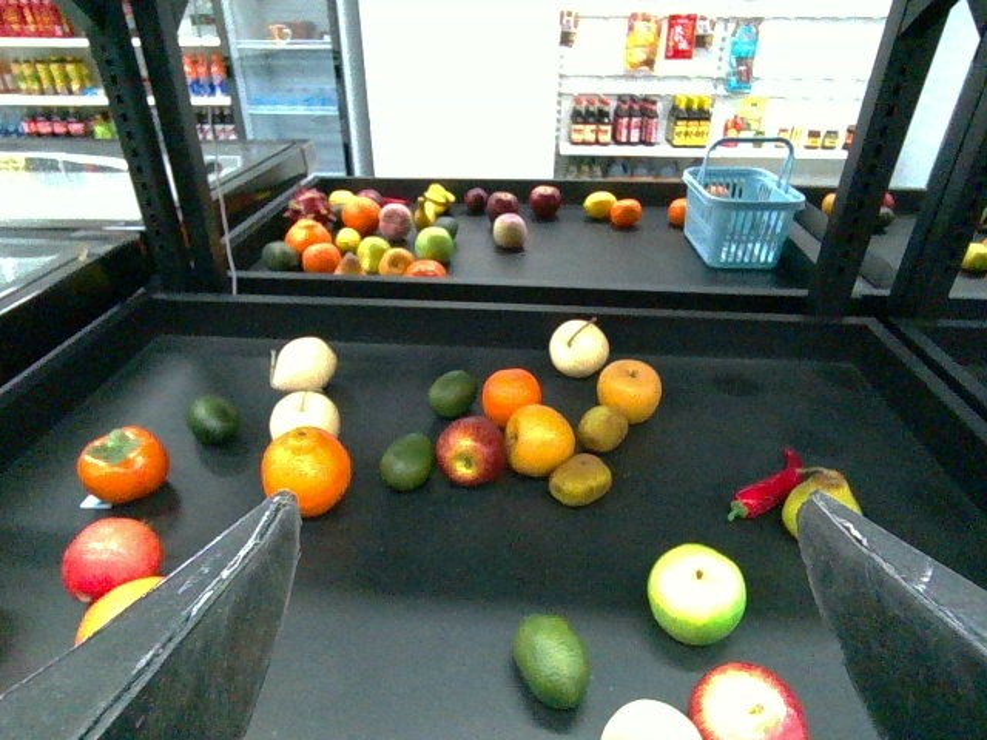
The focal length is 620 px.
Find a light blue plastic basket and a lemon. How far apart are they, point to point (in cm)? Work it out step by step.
Light blue plastic basket: pixel (742, 216), depth ≈ 132.5 cm
Lemon: pixel (597, 202), depth ≈ 170.1 cm
Difference in the image plane ≈ 28.6 cm
Depth difference = 170.1 - 132.5 = 37.6 cm
Distance = √(difference in the image plane² + depth difference²) = √(28.6² + 37.6²) = 47.2 cm
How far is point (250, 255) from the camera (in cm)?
139.6
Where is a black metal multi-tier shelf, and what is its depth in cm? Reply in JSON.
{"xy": [704, 457], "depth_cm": 78.5}
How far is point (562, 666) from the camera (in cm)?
48.7
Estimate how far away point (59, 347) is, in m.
0.87
